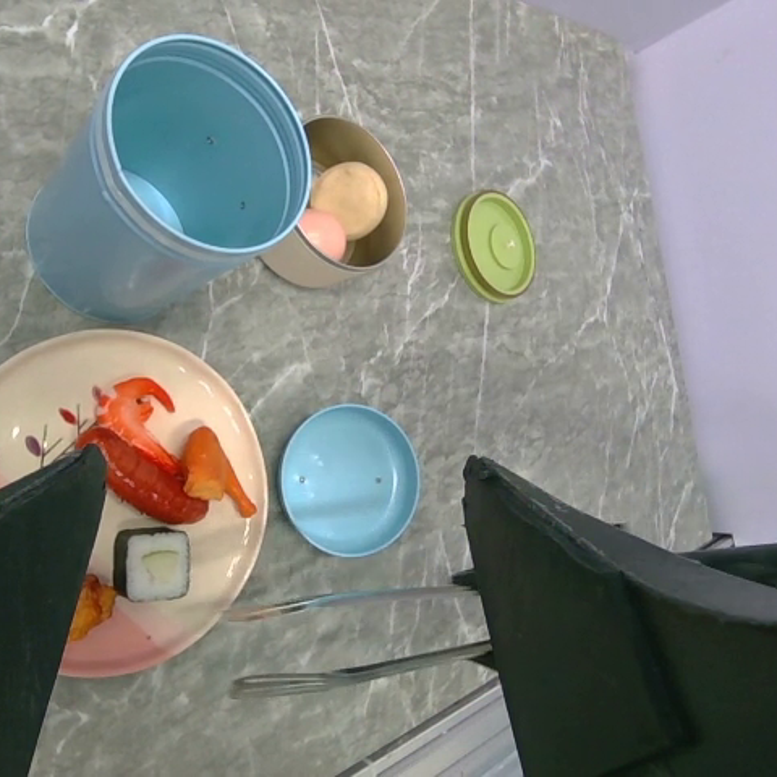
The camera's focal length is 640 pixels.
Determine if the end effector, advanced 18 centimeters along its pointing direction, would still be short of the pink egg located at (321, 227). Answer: yes
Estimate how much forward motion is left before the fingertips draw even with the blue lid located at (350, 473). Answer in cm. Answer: 18.6 centimeters
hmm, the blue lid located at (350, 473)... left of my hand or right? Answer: right
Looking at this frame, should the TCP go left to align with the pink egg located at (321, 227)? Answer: no
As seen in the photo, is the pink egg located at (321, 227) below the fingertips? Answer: no
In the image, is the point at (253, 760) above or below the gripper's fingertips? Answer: below
